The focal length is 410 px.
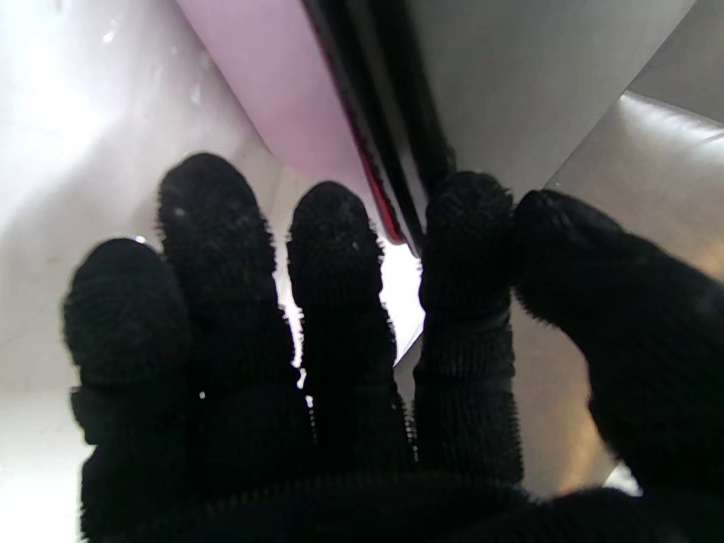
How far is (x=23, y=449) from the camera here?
13.9cm

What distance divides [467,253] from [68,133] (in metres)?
0.10

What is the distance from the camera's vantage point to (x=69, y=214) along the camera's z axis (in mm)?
110

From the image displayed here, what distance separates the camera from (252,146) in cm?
14.2

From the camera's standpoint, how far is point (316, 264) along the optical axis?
3.47 inches

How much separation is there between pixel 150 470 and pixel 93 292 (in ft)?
0.11

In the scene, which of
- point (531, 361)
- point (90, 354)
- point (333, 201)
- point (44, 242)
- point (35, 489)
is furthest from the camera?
point (531, 361)

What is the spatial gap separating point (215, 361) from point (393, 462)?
0.04 metres

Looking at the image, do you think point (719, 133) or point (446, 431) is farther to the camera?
point (719, 133)

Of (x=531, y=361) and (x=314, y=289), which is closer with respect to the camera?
(x=314, y=289)

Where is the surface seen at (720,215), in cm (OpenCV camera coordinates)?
(30.2, -4.7, 35.0)

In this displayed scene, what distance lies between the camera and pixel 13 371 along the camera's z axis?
0.400 ft

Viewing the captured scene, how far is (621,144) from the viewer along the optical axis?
404 mm

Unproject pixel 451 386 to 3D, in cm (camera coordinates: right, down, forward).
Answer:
(2.0, 2.6, 9.2)

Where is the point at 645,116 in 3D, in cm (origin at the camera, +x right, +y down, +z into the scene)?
(27.8, -15.2, 40.8)

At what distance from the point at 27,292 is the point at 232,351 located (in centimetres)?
7.6

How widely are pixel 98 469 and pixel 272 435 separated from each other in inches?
1.22

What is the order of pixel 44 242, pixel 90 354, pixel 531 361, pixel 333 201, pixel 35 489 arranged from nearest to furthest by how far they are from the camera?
pixel 90 354 → pixel 333 201 → pixel 44 242 → pixel 35 489 → pixel 531 361

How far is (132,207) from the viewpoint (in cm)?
12.2

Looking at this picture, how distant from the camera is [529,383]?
34.6 centimetres

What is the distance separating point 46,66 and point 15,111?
1.2 centimetres

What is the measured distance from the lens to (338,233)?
8.8 centimetres

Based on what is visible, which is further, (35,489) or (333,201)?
(35,489)
